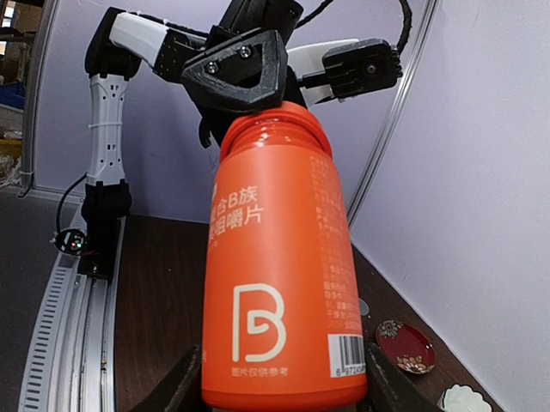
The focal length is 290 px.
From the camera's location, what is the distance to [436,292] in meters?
0.671

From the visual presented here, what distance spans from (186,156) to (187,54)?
0.484 metres

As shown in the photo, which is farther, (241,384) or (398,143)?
(398,143)

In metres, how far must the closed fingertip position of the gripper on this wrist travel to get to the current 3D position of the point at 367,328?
0.568

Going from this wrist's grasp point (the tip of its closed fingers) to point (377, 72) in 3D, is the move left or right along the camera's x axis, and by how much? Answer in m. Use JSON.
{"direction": "right", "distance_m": 0.068}

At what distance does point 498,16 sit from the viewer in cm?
53.3

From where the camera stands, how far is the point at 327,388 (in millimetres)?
62

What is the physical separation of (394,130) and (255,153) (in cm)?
91.7

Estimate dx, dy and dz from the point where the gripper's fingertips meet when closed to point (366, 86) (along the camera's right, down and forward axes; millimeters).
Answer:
(61, -139, 100)

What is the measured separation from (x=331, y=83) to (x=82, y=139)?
65.5cm

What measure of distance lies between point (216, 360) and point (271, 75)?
0.118 m

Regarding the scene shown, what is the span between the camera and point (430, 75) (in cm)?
76.7

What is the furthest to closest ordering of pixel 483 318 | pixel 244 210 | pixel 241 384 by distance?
pixel 483 318
pixel 244 210
pixel 241 384

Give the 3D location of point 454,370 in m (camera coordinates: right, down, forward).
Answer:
(0.399, 0.380, 0.506)

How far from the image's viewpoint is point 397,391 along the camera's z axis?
0.061 metres

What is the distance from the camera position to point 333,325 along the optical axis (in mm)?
72

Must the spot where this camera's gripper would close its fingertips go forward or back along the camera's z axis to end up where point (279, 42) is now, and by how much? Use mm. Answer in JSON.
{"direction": "forward", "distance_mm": 57}

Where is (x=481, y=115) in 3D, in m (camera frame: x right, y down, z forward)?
(0.529, -0.231, 0.611)

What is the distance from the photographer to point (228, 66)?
15.6 cm

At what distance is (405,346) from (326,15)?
32.77 inches

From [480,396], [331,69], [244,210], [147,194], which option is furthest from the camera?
[147,194]

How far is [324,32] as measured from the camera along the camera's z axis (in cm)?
68.1

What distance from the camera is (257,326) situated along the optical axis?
0.069 metres

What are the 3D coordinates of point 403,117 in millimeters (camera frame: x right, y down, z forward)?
(406, -283, 866)

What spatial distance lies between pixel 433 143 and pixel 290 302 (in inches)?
32.98

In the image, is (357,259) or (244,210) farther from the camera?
(357,259)

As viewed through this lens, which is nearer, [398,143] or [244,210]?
[244,210]
